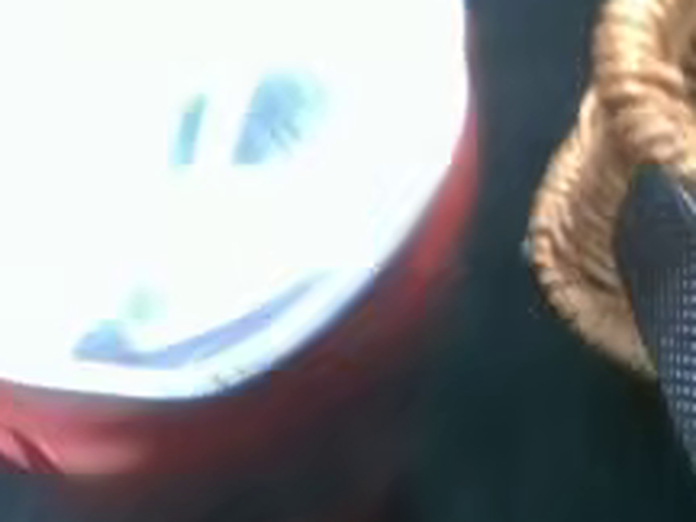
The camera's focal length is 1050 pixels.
Q1. Find the distance between the surface at column 507, row 227 and the camera. [cm] Answer in JSON.
A1. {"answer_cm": 22.2}

Q2. Which lies at a shorter distance from the camera: the surface at column 472, row 310 or the surface at column 291, row 343? Answer in JSON.
A2. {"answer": "surface at column 291, row 343"}

Q3. Is the can at column 136, row 230 or the surface at column 520, row 288 the nearer one? Answer in JSON.
A3. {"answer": "can at column 136, row 230"}

